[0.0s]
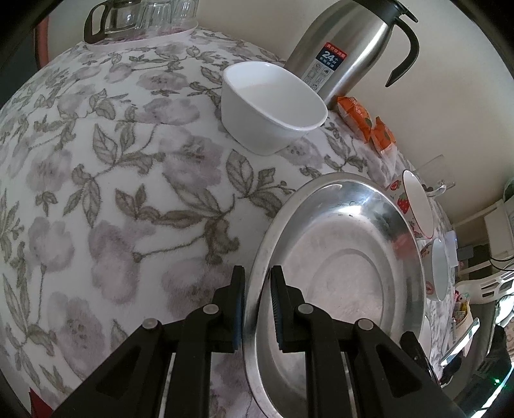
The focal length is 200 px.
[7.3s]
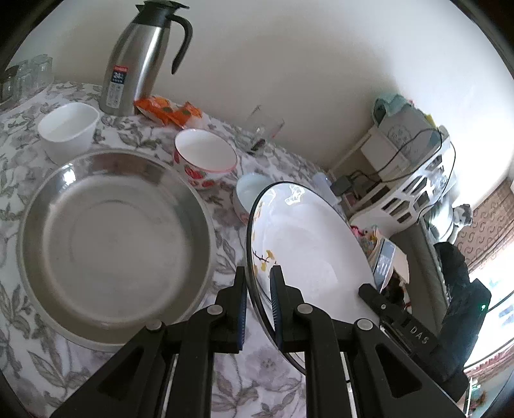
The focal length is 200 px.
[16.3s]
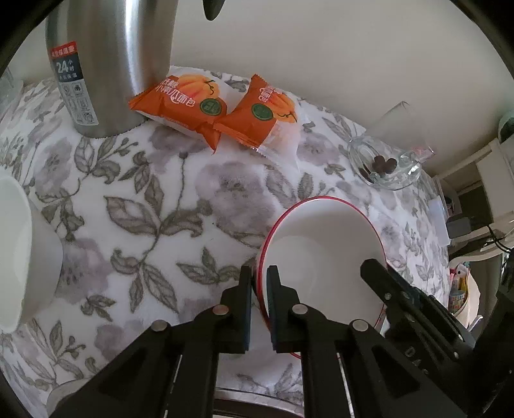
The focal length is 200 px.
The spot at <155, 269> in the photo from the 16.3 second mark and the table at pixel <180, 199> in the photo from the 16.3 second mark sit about 6.0 cm from each other.
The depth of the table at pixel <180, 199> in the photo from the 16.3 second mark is 15.6 cm.
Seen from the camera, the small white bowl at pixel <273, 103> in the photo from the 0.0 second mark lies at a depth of 22.6 cm.
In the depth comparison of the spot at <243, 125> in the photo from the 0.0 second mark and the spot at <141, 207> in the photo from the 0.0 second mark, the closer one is the spot at <141, 207> in the photo from the 0.0 second mark.
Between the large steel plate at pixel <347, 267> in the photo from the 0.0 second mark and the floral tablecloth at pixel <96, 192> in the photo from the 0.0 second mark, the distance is 23.7 cm.
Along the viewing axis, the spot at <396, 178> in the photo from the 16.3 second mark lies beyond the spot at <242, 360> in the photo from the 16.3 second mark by 6.1 cm.
